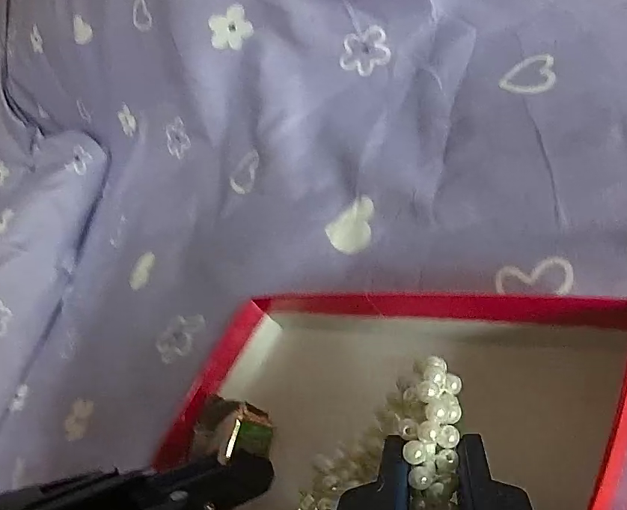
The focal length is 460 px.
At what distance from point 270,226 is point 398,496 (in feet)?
0.872

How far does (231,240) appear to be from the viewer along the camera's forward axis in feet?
1.181

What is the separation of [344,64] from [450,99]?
0.111m

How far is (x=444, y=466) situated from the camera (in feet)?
0.358

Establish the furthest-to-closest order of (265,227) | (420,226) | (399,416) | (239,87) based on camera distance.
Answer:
(239,87) > (265,227) > (420,226) > (399,416)

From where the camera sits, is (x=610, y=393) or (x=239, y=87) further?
(x=239, y=87)

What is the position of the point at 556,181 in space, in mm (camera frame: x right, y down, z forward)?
(108, -37, 188)

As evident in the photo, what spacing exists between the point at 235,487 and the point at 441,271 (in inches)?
5.29

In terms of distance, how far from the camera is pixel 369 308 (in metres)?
0.205

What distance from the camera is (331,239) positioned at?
0.291 m

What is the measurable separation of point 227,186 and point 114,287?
0.564 feet

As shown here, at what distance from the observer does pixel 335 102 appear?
1.147 ft

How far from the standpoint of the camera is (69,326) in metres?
0.503

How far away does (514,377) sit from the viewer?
0.143m

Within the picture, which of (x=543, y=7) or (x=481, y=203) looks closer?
(x=481, y=203)

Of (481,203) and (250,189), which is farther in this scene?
(250,189)

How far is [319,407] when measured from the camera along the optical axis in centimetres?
20.3

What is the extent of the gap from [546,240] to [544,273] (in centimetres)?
1.8

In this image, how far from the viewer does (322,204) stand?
31.6 centimetres

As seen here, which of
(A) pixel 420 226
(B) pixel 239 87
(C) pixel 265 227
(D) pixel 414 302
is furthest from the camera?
(B) pixel 239 87

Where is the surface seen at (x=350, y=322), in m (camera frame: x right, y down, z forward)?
(0.018, 0.032, 0.219)

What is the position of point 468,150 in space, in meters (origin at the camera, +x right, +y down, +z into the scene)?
(0.083, -0.060, 0.242)

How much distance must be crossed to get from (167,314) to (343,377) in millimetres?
197
